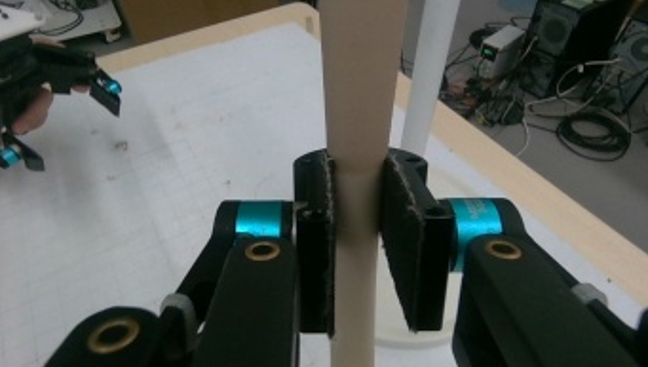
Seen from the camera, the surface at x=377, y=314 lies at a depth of 34.0 centimeters.
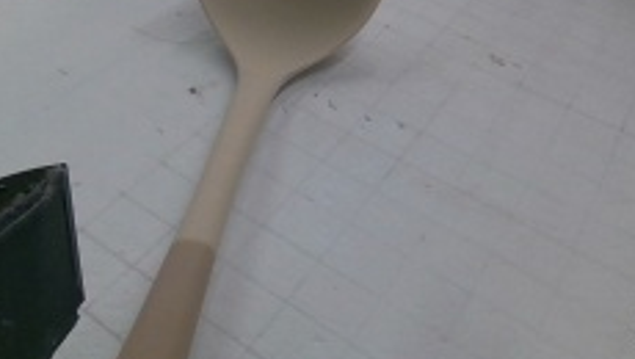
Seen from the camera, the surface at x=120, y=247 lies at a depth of 20.0 centimeters.
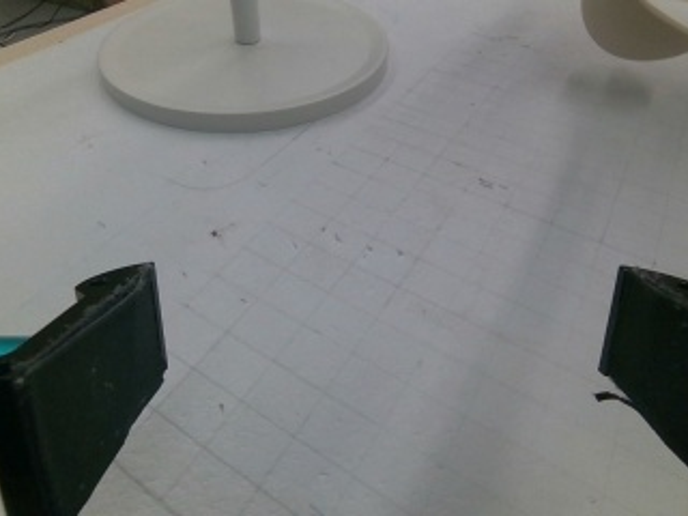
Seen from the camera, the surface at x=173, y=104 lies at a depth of 28.4 centimeters.
